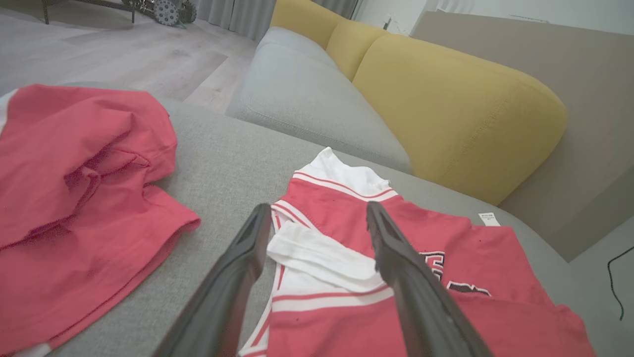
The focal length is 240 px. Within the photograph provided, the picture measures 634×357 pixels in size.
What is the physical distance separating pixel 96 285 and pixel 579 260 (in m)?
1.22

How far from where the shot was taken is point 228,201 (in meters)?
0.26

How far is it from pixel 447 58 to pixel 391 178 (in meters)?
0.66

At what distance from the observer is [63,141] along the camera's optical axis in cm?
17.1

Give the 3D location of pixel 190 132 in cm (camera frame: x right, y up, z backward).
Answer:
(-17.4, 7.9, -33.2)

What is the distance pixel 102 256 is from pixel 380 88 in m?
1.25

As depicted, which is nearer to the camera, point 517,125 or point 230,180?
point 230,180

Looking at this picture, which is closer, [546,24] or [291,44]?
[546,24]

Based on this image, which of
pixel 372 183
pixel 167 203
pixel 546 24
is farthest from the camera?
pixel 546 24

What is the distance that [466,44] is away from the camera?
117.4 cm

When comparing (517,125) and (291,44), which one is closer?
(517,125)

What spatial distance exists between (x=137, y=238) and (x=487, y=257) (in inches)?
16.95

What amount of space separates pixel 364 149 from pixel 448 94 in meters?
0.35

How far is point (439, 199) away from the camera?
481 millimetres

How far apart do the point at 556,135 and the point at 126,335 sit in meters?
0.99

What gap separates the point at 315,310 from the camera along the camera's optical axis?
18.9 cm

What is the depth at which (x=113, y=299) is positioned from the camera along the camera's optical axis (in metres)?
0.15

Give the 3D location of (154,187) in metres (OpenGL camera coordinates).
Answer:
(-0.149, 0.002, -0.221)

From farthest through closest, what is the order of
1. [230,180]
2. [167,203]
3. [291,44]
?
[291,44] → [230,180] → [167,203]

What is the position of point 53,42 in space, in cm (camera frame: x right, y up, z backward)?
(-132.0, 73.9, -111.8)

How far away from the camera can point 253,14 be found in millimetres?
3028

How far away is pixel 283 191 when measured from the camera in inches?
11.94

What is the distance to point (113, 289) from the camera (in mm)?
156
